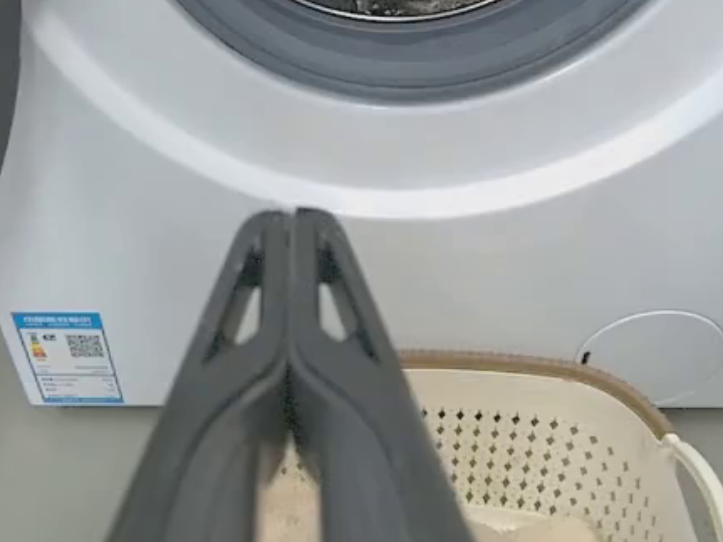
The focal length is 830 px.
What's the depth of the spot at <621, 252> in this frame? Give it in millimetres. 572 mm
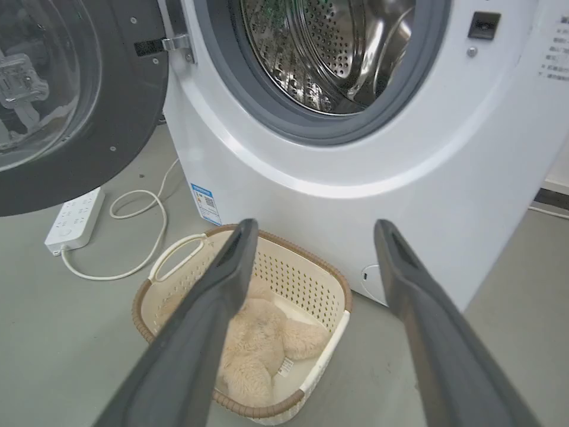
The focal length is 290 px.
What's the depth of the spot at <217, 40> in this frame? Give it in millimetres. 429 mm
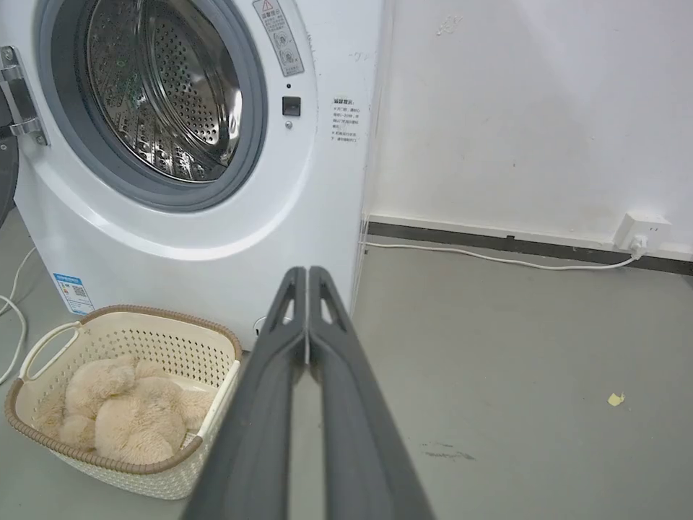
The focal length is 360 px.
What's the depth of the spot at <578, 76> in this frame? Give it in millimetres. 820 mm
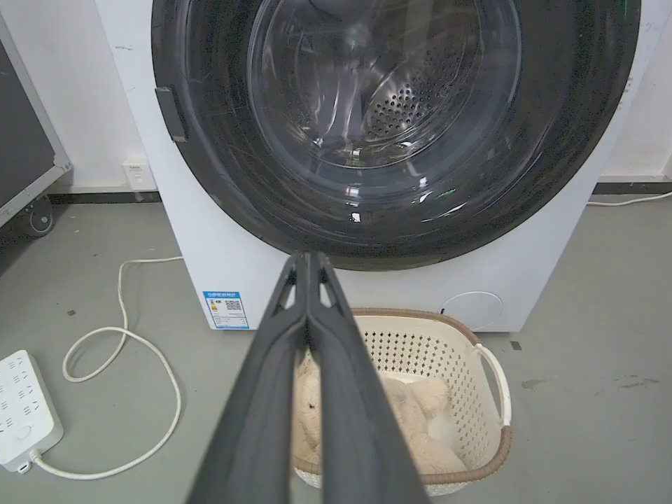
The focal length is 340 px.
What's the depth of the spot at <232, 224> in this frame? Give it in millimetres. 513 mm
